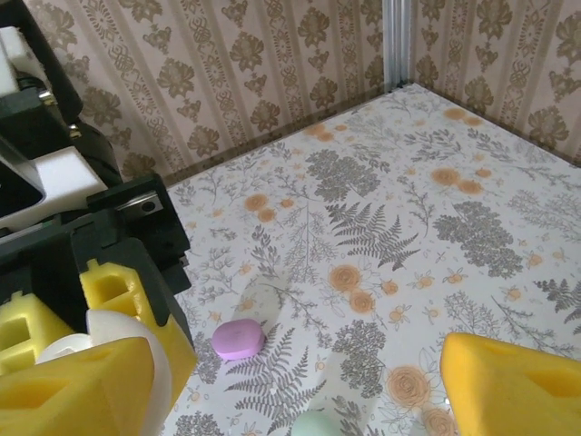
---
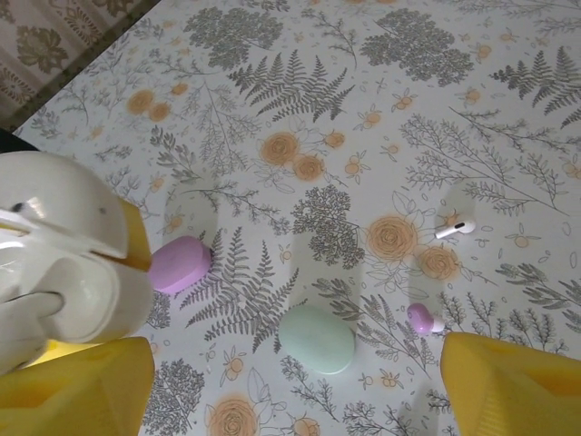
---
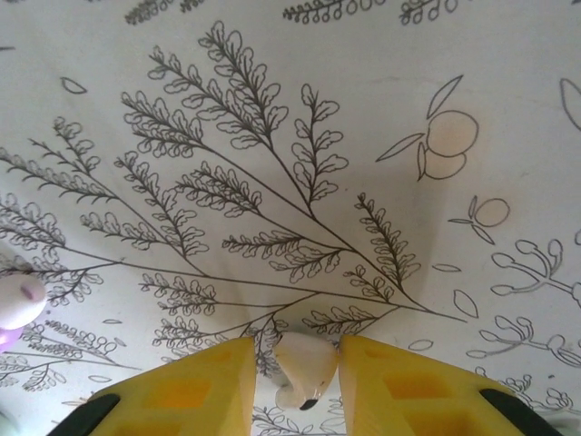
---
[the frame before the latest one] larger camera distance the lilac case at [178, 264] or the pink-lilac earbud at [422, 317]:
The lilac case
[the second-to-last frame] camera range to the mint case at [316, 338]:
26 centimetres
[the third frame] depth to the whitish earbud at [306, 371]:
9 centimetres
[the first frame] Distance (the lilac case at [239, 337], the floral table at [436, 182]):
37 centimetres
